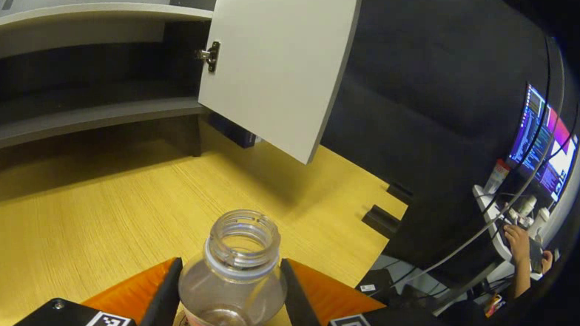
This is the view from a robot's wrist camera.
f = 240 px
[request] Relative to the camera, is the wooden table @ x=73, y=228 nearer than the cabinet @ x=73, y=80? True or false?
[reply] True
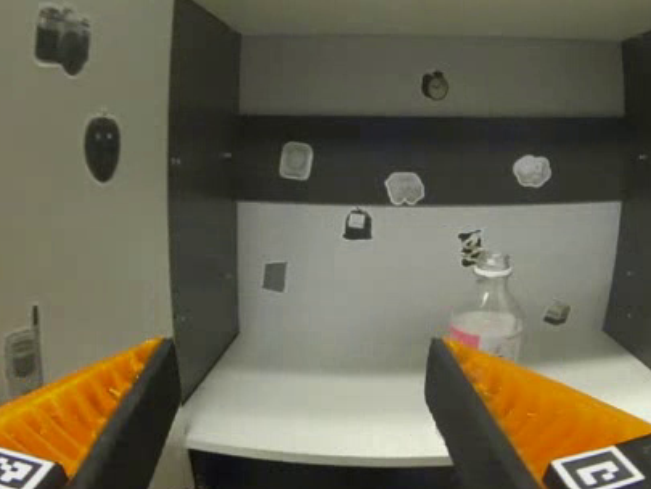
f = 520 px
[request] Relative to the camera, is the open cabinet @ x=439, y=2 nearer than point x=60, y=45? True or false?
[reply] False
